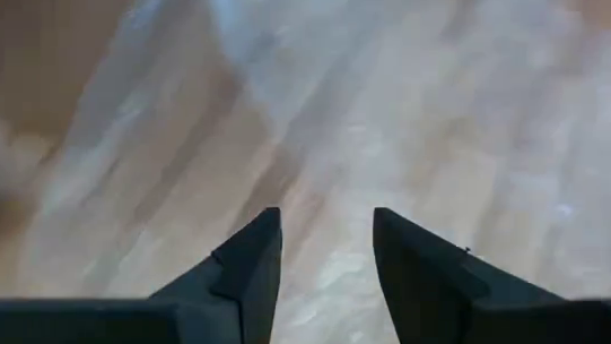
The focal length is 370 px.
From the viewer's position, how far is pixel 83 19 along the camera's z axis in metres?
0.31

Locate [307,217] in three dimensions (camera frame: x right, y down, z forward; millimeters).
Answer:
(2, 38, 307)

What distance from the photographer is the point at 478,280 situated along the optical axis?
6.6 centimetres

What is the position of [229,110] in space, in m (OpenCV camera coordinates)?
(-0.076, -0.062, 0.365)

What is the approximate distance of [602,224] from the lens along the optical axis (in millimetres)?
276

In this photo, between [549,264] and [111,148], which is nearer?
[549,264]

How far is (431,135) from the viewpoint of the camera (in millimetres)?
325

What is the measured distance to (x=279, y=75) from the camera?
0.38 meters

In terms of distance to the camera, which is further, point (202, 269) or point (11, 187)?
point (11, 187)

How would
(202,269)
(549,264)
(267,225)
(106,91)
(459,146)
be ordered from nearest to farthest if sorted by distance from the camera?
1. (202,269)
2. (267,225)
3. (549,264)
4. (459,146)
5. (106,91)

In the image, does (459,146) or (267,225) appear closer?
(267,225)

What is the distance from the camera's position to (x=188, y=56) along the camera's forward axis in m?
0.41

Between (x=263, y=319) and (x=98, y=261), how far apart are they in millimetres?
291

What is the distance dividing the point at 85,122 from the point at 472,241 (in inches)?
14.71

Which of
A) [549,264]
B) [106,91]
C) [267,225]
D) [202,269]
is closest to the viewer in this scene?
[202,269]

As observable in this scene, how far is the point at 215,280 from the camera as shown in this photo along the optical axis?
0.207 ft

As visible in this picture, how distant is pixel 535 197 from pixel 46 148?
458 mm

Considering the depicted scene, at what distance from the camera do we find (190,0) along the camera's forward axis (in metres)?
0.44

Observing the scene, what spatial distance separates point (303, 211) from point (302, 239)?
0.080 feet

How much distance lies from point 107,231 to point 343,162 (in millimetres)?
221

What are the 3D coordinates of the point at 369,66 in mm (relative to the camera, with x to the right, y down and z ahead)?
(65, -106, 367)

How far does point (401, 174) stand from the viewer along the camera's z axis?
12.31 inches

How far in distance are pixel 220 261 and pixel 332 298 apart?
22.4cm
